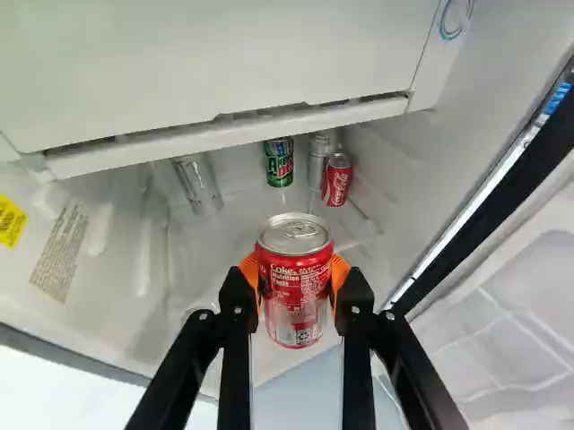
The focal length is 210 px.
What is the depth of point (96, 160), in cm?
14.9
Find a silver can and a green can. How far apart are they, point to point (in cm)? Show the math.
Silver can: at (320, 154), depth ~ 43.3 cm
Green can: at (279, 162), depth ~ 46.5 cm
Offset across the image ~ 8.7 cm
Depth offset = 46.5 - 43.3 = 3.2 cm
Distance = sqrt(offset across the image**2 + depth offset**2) = sqrt(8.7**2 + 3.2**2) = 9.3 cm
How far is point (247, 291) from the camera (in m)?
0.13
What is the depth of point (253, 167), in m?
0.50
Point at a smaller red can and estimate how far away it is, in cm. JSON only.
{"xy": [337, 181], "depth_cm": 43.2}
